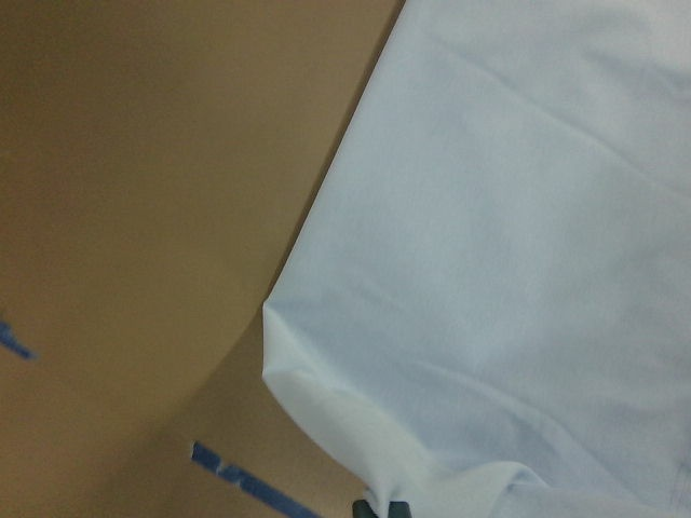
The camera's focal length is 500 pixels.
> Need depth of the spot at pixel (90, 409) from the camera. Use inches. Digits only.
10.7
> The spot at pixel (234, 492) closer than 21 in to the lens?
yes
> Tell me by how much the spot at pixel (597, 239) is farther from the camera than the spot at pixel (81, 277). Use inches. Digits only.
2.2
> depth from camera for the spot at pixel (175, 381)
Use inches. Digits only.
11.0
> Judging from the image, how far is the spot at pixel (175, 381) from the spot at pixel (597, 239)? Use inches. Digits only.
10.8
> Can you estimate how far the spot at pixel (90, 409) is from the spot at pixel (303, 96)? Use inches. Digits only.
8.3
